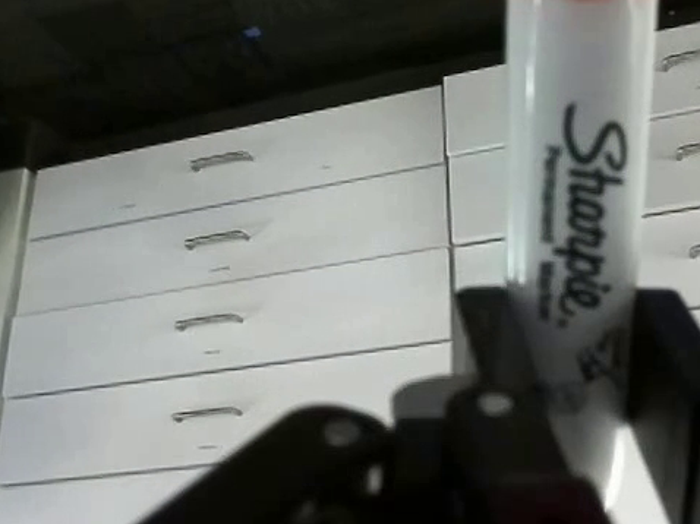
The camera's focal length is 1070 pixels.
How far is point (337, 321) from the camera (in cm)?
183.5
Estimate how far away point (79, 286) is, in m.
2.088
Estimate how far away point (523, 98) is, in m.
0.155
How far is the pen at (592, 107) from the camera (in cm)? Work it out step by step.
Actual size ≈ 2.0 cm
Edge pixels: (509, 105), (650, 109)
Size in the image = √((650 − 509)² + (109 − 105)²) = 141 px
Distance from the camera = focal length × actual size / size in the image = 1070 × 2.0 / 141 = 15.2 cm
